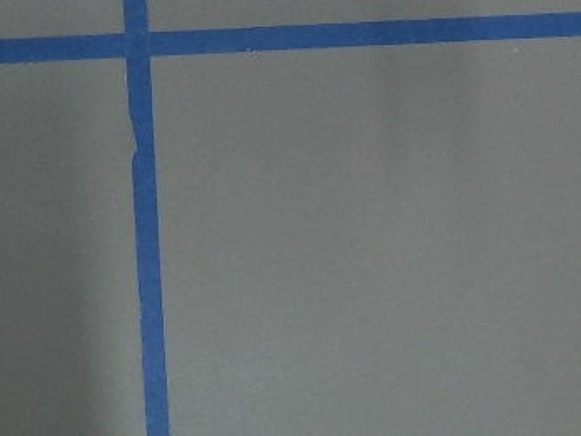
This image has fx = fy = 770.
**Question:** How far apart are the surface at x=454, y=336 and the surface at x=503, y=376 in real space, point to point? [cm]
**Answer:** 2.7

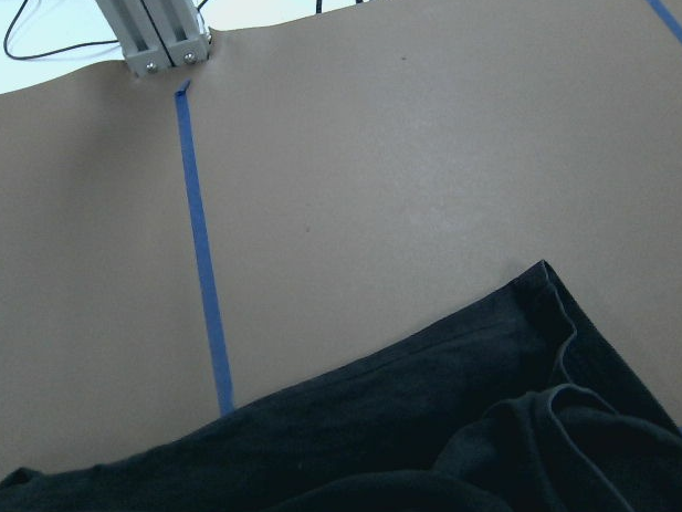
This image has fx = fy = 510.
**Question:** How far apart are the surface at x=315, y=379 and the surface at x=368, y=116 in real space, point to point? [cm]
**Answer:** 20.7

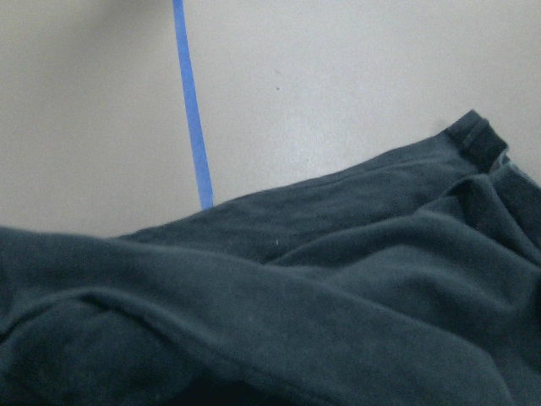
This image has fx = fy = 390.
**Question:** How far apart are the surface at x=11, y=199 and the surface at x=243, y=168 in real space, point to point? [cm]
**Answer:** 16.3

